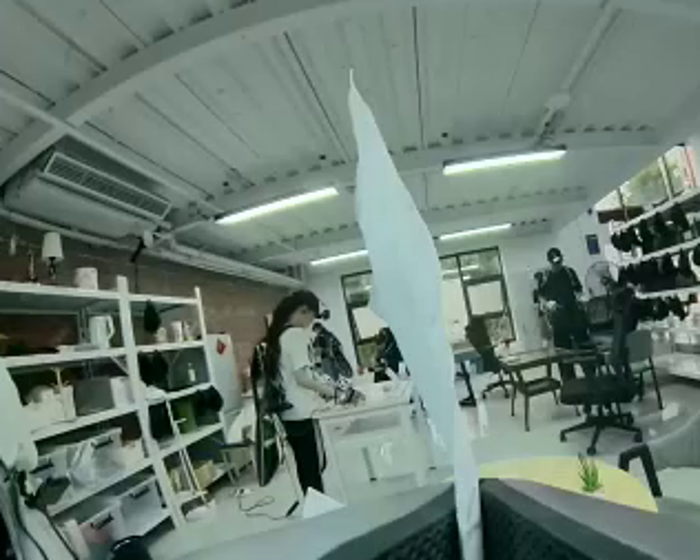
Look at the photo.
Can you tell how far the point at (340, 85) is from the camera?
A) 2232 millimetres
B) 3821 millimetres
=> A
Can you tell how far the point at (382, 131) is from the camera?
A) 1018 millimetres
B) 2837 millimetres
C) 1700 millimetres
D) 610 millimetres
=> B
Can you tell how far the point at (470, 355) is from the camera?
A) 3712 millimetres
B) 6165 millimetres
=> A
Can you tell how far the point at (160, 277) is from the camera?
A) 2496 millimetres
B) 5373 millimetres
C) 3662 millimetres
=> C
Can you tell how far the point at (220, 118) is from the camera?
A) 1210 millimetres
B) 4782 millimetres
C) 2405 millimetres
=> C
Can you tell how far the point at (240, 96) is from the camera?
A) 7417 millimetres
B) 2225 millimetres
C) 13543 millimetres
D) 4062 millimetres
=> B
